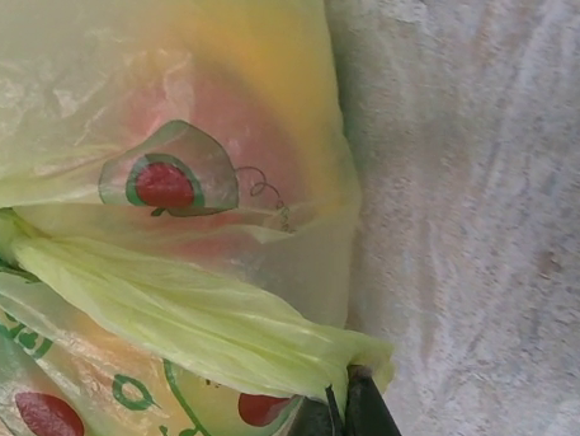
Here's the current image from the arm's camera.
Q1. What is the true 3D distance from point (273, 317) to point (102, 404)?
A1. 3.3 inches

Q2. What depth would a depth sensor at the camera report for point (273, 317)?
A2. 3.9 inches

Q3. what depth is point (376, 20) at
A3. 6.9 inches

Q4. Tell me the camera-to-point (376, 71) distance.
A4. 6.9 inches

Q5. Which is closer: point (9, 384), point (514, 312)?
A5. point (514, 312)

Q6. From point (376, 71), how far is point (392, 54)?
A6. 0.3 inches

